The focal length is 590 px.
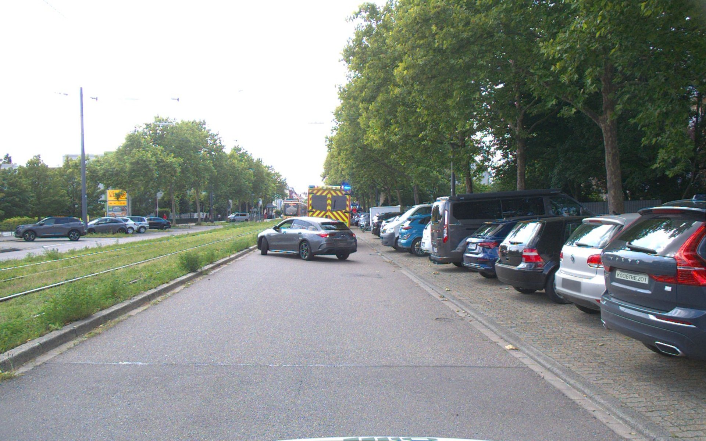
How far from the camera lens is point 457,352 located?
22.6 ft

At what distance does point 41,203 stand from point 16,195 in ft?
22.5

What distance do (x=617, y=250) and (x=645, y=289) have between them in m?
0.61

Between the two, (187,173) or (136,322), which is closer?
(136,322)

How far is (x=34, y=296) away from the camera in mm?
10883

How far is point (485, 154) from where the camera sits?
36558mm

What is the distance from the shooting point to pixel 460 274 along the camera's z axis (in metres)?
15.5

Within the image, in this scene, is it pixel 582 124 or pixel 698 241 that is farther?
pixel 582 124

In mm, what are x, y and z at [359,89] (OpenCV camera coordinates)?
(17, -4459, 21868)

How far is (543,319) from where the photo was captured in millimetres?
8702

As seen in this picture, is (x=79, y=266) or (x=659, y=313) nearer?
(x=659, y=313)

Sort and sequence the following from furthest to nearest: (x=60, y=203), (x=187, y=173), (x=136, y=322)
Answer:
(x=187, y=173) → (x=60, y=203) → (x=136, y=322)

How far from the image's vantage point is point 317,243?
791 inches

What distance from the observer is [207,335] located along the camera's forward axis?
25.2ft

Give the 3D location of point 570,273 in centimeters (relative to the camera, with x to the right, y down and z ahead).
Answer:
(302, 78, 847)

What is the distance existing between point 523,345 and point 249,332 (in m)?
3.50

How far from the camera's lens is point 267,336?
751 centimetres

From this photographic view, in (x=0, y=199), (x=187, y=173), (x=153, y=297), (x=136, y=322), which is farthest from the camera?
(x=187, y=173)

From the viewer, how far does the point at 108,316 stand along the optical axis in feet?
27.0

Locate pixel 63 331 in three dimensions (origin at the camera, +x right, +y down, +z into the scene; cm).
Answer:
(-355, 132, 713)

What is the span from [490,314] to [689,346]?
4475 mm

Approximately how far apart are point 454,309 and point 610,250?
4252 millimetres

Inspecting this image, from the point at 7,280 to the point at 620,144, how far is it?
22109mm
